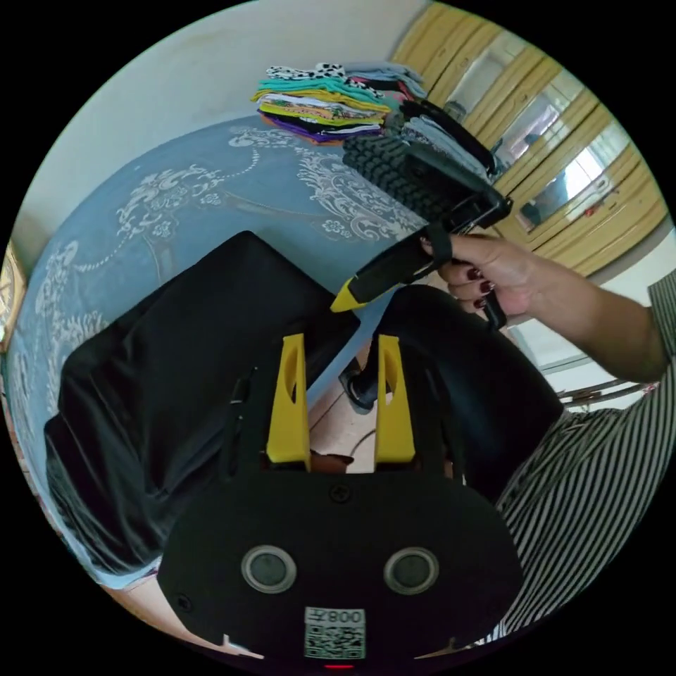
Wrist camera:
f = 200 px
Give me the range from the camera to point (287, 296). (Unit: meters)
About 0.254 m
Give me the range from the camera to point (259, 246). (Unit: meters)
About 0.274 m
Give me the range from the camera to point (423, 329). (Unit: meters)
About 0.295 m
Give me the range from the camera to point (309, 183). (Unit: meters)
About 0.426 m
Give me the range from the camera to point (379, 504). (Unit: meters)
About 0.044 m
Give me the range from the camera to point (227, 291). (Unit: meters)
About 0.240 m
